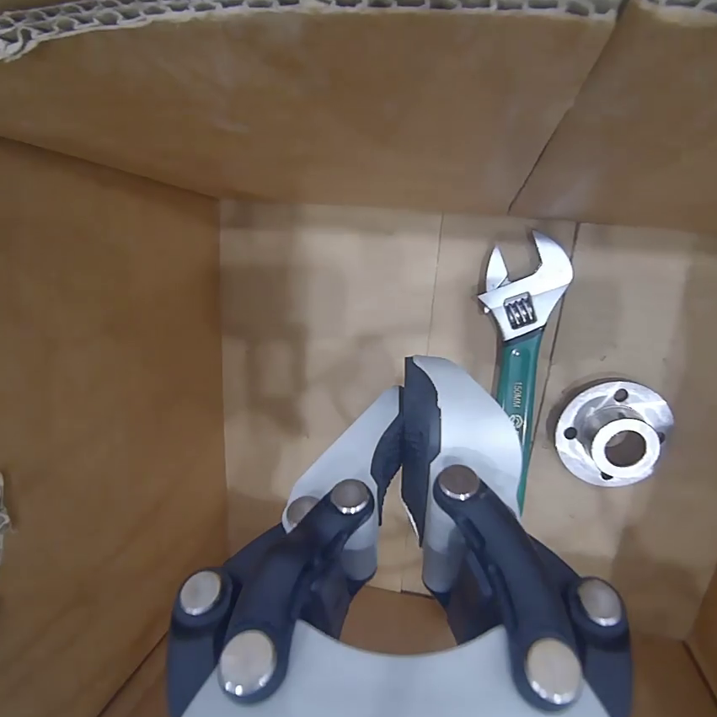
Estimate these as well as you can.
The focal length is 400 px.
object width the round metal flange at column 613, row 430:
4.8 cm
